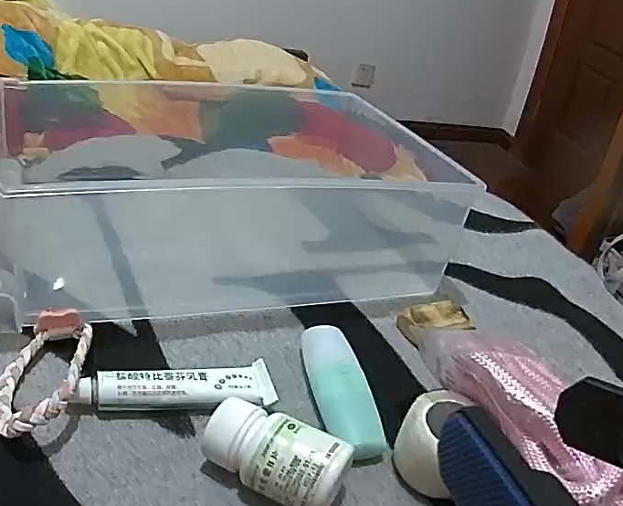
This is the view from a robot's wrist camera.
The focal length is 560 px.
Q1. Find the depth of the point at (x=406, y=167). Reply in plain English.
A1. From where the picture was taken, the point at (x=406, y=167) is about 360 millimetres away.

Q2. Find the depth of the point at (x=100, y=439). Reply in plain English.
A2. From where the picture was taken, the point at (x=100, y=439) is about 192 millimetres away.

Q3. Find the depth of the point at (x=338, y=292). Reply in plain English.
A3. From where the picture was taken, the point at (x=338, y=292) is about 298 millimetres away.

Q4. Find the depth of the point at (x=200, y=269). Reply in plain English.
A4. From where the picture was taken, the point at (x=200, y=269) is about 251 millimetres away.

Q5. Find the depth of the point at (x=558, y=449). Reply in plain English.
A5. From where the picture was taken, the point at (x=558, y=449) is about 188 millimetres away.

